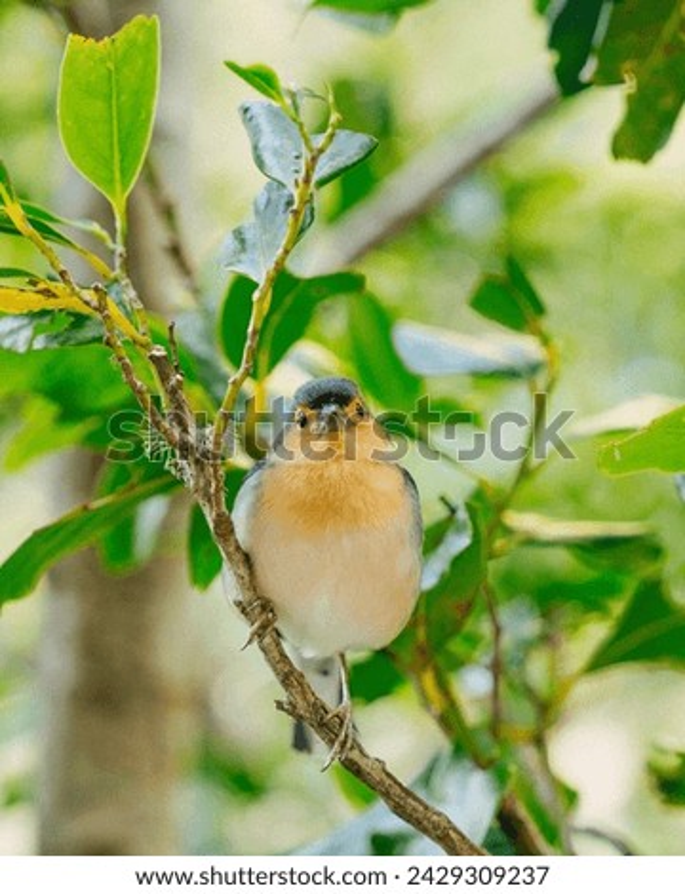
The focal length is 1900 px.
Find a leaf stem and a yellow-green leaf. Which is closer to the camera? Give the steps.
Leaf stem: at (269, 282), depth ≈ 51.6 cm
Yellow-green leaf: at (111, 105), depth ≈ 57.4 cm
Depths: 51.6 < 57.4
Closer to the camera: leaf stem
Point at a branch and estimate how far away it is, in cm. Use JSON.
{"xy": [313, 704], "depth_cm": 57.3}
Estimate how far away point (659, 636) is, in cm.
70.9
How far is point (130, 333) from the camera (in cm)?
52.7
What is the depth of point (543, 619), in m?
0.773
